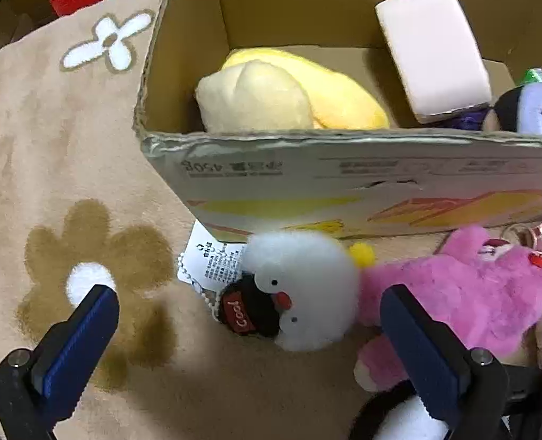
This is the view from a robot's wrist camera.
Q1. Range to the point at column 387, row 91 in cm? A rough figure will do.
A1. 20

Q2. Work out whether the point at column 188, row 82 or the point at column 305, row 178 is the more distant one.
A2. point at column 188, row 82

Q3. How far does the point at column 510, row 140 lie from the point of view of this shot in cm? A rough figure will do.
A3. 7

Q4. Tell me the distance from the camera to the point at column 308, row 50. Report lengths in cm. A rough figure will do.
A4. 21

